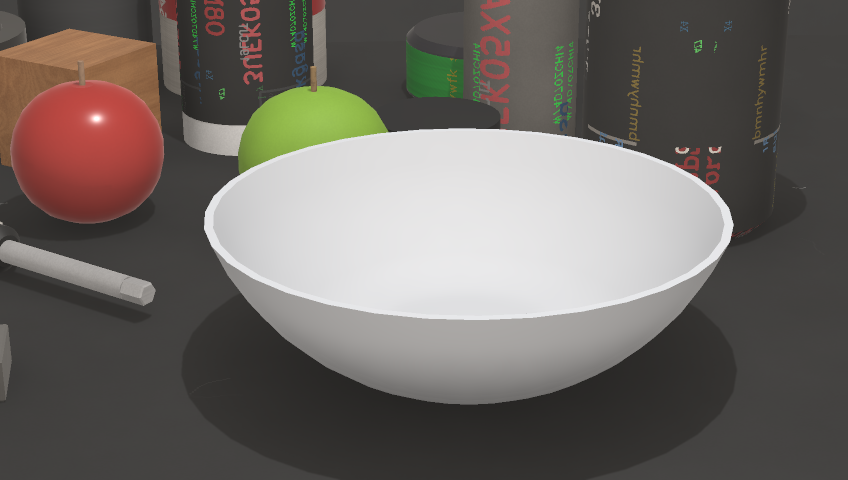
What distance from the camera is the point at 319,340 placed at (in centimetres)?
50.9

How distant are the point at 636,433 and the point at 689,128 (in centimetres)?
16.5

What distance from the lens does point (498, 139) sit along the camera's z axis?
0.640 m

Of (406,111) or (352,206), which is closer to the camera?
(352,206)

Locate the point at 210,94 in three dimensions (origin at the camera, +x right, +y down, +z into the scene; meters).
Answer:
(-0.099, -0.068, 0.768)

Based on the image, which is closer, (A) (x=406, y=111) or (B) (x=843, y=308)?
(B) (x=843, y=308)

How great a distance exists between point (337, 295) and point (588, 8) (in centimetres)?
16.2

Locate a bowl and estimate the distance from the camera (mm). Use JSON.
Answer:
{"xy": [468, 256], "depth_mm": 630}

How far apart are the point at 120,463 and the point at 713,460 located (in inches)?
7.19

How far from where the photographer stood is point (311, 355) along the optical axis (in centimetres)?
53.0

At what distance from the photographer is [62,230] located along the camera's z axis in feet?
2.258

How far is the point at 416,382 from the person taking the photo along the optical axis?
1.674 feet

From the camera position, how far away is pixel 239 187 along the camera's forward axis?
58.9 cm

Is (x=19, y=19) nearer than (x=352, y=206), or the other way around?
(x=352, y=206)

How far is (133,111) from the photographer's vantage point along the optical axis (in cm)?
67.7

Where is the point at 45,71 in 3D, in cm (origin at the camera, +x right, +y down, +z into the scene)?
(-16.8, -7.5, 73.1)

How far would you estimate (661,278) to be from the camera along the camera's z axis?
1.902 ft

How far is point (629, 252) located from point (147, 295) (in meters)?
0.177
